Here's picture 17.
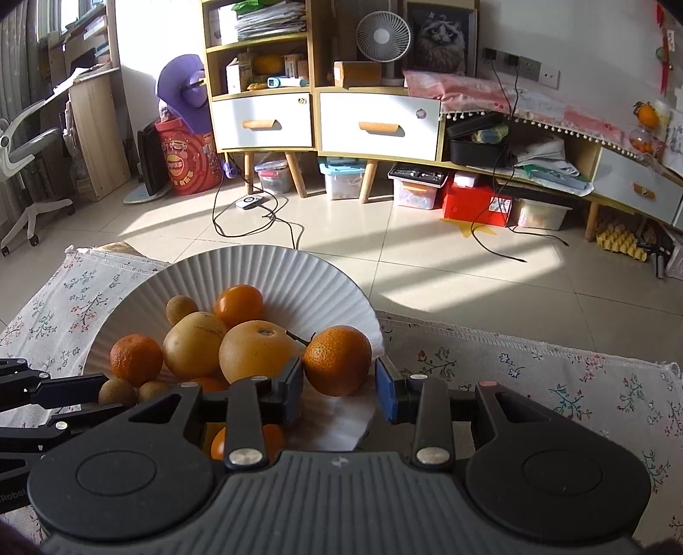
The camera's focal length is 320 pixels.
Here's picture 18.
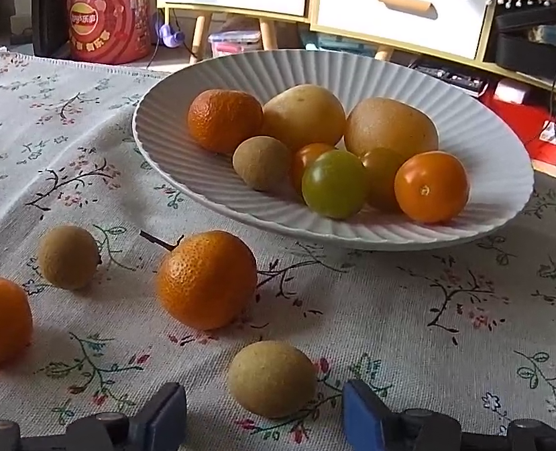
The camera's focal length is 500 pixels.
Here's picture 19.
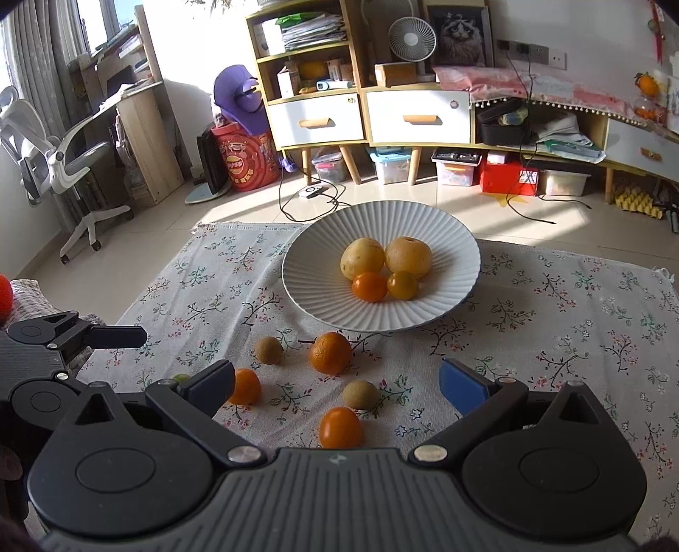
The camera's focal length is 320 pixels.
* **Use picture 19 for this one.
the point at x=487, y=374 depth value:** 9.6 inches
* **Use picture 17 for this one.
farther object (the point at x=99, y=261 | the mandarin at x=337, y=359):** the point at x=99, y=261
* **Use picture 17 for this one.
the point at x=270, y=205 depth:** 42.2 inches
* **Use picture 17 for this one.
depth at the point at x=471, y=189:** 35.6 inches
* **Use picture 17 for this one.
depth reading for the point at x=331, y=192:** 42.5 inches
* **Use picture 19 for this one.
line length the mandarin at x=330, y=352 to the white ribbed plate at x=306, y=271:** 4.5 inches
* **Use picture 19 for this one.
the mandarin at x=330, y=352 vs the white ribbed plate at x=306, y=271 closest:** the mandarin
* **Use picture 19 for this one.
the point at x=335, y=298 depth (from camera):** 12.5 inches
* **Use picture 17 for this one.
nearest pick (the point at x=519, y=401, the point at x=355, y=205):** the point at x=519, y=401
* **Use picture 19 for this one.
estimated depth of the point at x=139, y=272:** 43.5 inches
